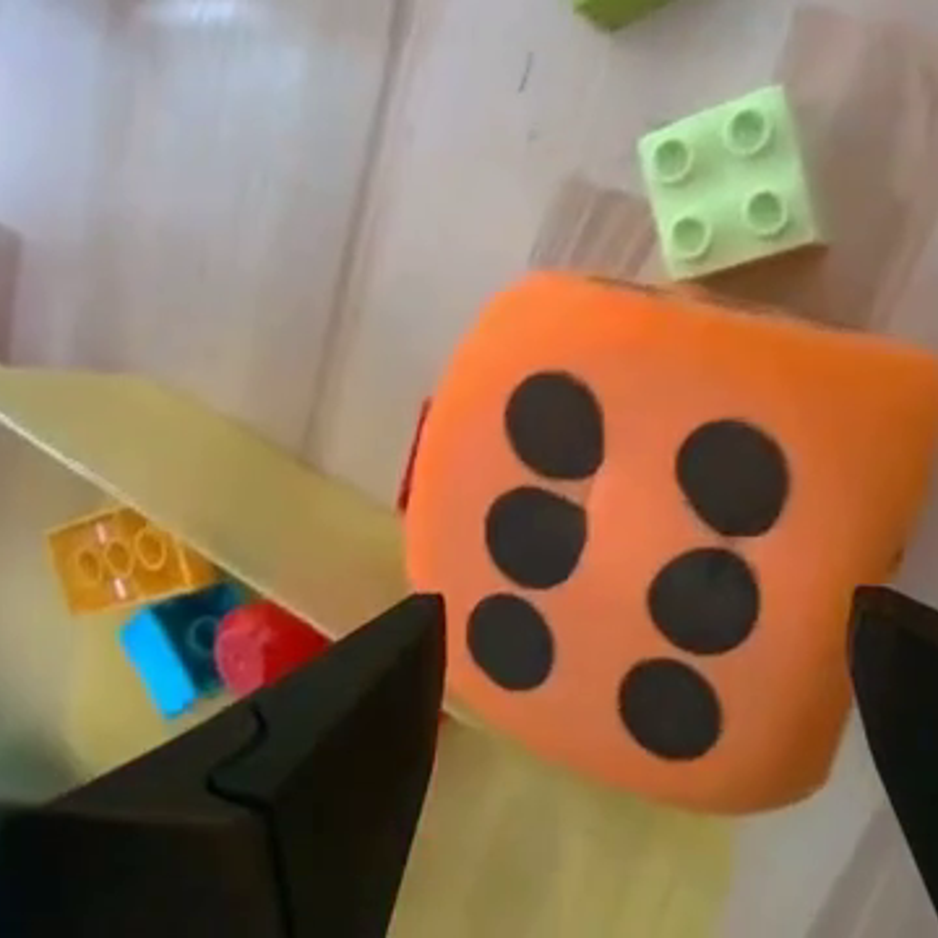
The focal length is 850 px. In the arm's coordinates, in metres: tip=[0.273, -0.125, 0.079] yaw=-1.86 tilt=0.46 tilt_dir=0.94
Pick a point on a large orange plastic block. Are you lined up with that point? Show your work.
Large orange plastic block: at (681, 444)
Going straight down, the gripper lands at: (689, 585)
Offset right in the image ≈ -0.002 m
Offset up in the image ≈ 0.020 m
Image right, in the arm's axes = (cos(yaw), sin(yaw)) = (cos(-1.86), sin(-1.86)) = (-0.285, -0.958)
Image up, in the arm's axes = (-sin(yaw), cos(yaw)) = (0.958, -0.285)
Move = offset right · image right + offset up · image up = -0.002 · (-0.285, -0.958) + 0.020 · (0.958, -0.285) = (0.020, -0.004) m
New position = tip + move = (0.273, -0.125) + (0.020, -0.004) = (0.293, -0.129) m
Distance to move = √(0.020² + (-0.004)²) = 0.02040 m
Lined up (within 0.02 m)? 0.02040 ≥ 0.02, so no
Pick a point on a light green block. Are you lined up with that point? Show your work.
Light green block: at (723, 160)
Going straight down, the gripper lands at: (689, 585)
Offset right in the image ≈ -0.013 m (measured parallel to the ground, though from here the point appears right of the landing spot)
Offset up in the image ≈ 0.069 m
Image right, in the arm's axes = (cos(yaw), sin(yaw)) = (cos(-1.86), sin(-1.86)) = (-0.285, -0.958)
Image up, in the arm's axes = (-sin(yaw), cos(yaw)) = (0.958, -0.285)
Move = offset right · image right + offset up · image up = -0.013 · (-0.285, -0.958) + 0.069 · (0.958, -0.285) = (0.070, -0.007) m
New position = tip + move = (0.273, -0.125) + (0.070, -0.007) = (0.343, -0.132) m
Distance to move = √(0.070² + (-0.007)²) = 0.070 m
Lined up (within 0.02 m)? 0.070 ≥ 0.02, so no
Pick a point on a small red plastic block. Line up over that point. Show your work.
Small red plastic block: at (269, 642)
Going straight down, the gripper lands at: (689, 585)
Offset right in the image ≈ -0.127 m
Offset up in the image ≈ -0.046 m
Image right, in the arm's axes = (cos(yaw), sin(yaw)) = (cos(-1.86), sin(-1.86)) = (-0.285, -0.958)
Image up, in the arm's axes = (-sin(yaw), cos(yaw)) = (0.958, -0.285)
Move = offset right · image right + offset up · image up = -0.127 · (-0.285, -0.958) + (-0.046) · (0.958, -0.285) = (-0.008, 0.135) m
New position = tip + move = (0.273, -0.125) + (-0.008, 0.135) = (0.265, 0.010) m
Distance to move = √((-0.008)² + 0.135²) = 0.135 m
Lined up already (within 0.02 m)? 0.135 ≥ 0.02, so no
